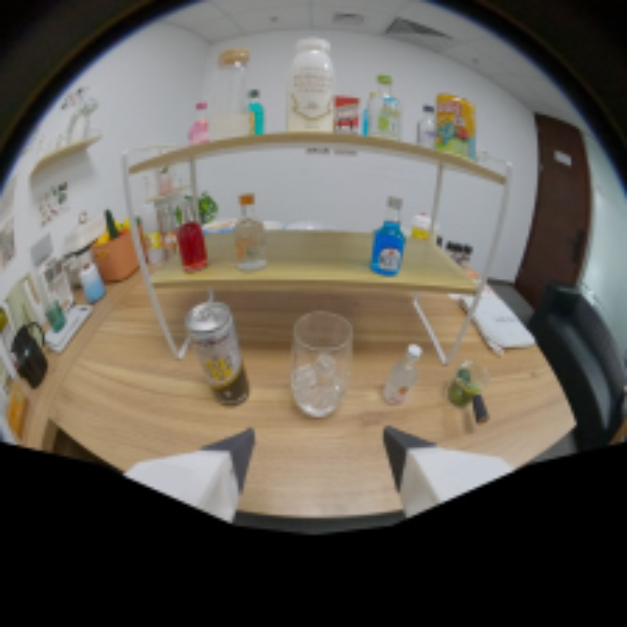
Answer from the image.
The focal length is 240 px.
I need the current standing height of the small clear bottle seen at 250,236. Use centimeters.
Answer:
~24.8 centimeters
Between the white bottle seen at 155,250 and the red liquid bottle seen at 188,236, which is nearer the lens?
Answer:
the red liquid bottle
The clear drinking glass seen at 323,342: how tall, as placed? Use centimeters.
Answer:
~13.5 centimeters
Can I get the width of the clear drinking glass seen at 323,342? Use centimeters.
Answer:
~5.9 centimeters
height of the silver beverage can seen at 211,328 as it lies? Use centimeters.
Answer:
~14.6 centimeters
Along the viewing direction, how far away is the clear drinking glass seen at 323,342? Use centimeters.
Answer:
~30.3 centimeters
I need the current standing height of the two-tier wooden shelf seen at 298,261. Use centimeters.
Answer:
~32.1 centimeters
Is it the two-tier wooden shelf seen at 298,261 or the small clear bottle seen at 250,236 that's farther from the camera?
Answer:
the two-tier wooden shelf
